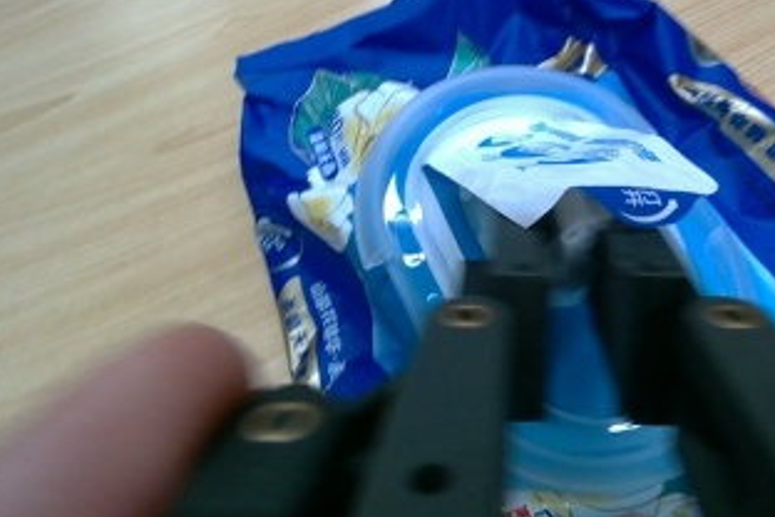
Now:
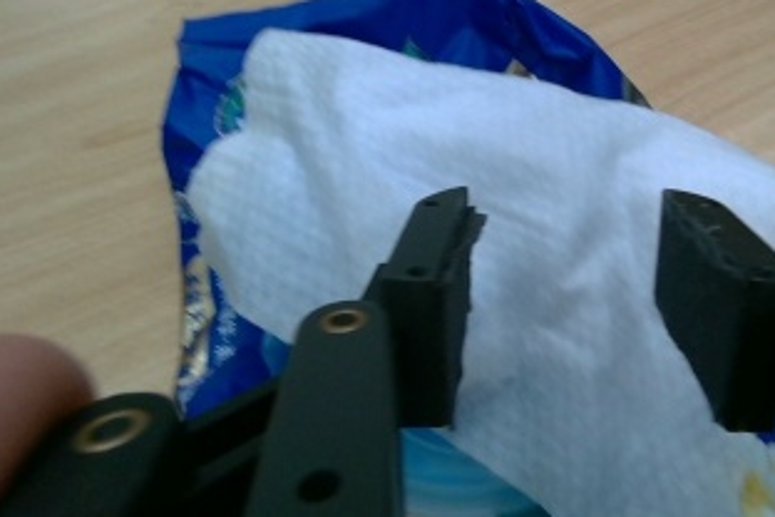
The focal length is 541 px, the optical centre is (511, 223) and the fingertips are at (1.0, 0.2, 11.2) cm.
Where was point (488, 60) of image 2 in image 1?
[542, 42]
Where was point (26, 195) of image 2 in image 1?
[110, 195]
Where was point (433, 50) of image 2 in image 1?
[486, 40]
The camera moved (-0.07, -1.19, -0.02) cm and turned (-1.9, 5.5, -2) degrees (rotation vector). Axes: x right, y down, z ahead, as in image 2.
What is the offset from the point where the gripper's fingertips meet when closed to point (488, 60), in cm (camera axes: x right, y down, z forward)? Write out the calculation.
Same point in image 1: (542, 42)
Lens distortion: small
With the camera's turn undone = (542, 42) rotated by (1.9, -5.5, 2) degrees = (497, 22)
Parallax in y = 22 - 60 = -38 px
Pixels from centre = 22 - 223 = -201 px
Depth = (focal length * move down - pixels from centre * move ahead) / parallax = (541 * (-1.19) - (-201) * (-0.02)) / (-38) = (-643.79 - 4.02) / (-38) = -647.81 / (-38) = 17.0 cm
Right of the camera = (x - centre x) * depth / focal length = (488 - 511) * 17.0 / 541 = -0.7 cm
Down from the camera = (y - centre y) * depth / focal length = (60 - 223) * 17.0 / 541 = -5.1 cm
Offset = (right, down, depth) - fingertips = (-0.7, -5.1, 17.0) - (1.0, 0.2, 11.2) = (-1.7, -5.3, 5.8) cm
Between the fingers? no
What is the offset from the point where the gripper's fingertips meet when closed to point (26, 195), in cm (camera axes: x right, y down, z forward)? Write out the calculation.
Same point in image 1: (110, 195)
Lens distortion: small
With the camera's turn undone = (110, 195) rotated by (1.9, -5.5, 2) degrees = (23, 158)
Parallax in y = 158 - 195 = -37 px
Pixels from centre = 158 - 223 = -65 px
Depth = (focal length * move down - pixels from centre * move ahead) / parallax = (541 * (-1.19) - (-65) * (-0.02)) / (-37) = (-643.79 - 1.3) / (-37) = -645.09 / (-37) = 17.4 cm
Right of the camera ~ -15.8 cm
Down from the camera ~ -0.9 cm
Offset = (right, down, depth) - fingertips = (-15.8, -0.9, 17.4) - (1.0, 0.2, 11.2) = (-16.8, -1.1, 6.2) cm
Between the fingers? no
